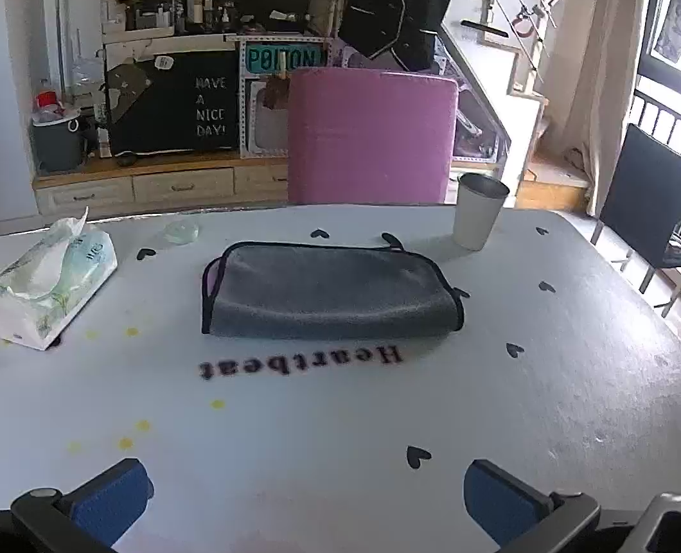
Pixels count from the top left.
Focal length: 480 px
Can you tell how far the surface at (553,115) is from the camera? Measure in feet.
9.8
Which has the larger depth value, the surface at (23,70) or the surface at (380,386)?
surface at (23,70)
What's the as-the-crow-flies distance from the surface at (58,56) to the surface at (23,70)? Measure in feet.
1.0
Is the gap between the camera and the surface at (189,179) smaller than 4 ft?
No.
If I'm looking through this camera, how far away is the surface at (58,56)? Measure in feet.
6.6
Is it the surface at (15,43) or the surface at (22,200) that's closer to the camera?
surface at (15,43)
